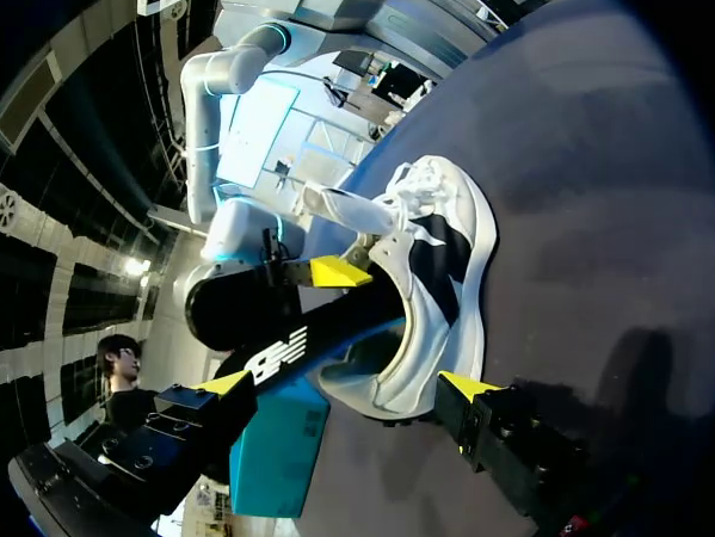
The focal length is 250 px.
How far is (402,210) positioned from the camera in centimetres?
21.2

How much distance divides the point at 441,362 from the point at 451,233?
4.20 inches

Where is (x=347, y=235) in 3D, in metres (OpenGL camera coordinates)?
(-0.023, 0.080, -0.611)

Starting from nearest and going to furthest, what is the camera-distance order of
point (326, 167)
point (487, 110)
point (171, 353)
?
1. point (487, 110)
2. point (326, 167)
3. point (171, 353)

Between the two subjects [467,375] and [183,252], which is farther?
[183,252]

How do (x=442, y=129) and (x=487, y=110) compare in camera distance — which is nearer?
(x=487, y=110)

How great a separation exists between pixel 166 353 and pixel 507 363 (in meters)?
7.937

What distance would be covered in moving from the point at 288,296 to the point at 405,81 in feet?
8.537

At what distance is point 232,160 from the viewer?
176.5cm

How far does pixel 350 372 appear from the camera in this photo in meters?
0.168

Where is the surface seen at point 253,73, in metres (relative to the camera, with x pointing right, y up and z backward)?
(-0.231, 0.457, -0.417)

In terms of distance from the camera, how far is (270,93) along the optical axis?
1.713m

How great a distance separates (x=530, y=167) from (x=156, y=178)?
289.25 inches

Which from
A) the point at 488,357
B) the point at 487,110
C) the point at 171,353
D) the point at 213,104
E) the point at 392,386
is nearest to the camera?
the point at 392,386

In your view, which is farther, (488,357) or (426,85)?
(426,85)

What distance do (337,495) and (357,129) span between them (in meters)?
3.925

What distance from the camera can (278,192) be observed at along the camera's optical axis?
4.000 metres

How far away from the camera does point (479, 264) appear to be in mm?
206

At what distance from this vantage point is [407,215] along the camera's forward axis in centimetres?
21.1

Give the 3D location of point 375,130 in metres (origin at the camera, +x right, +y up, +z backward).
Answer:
(0.279, 2.022, -3.306)

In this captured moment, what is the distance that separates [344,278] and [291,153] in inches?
159.27

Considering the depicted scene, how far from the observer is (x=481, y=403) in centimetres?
6.4

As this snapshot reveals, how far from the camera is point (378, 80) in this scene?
6.564 ft
